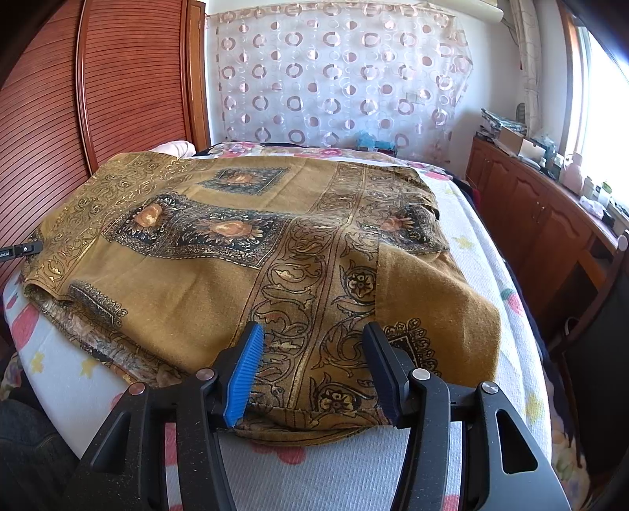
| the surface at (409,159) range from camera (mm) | 1783 |
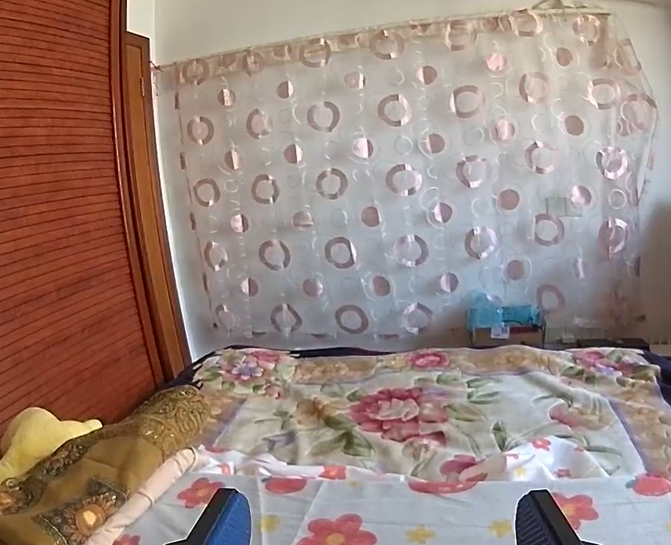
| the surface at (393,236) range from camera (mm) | 2116 |
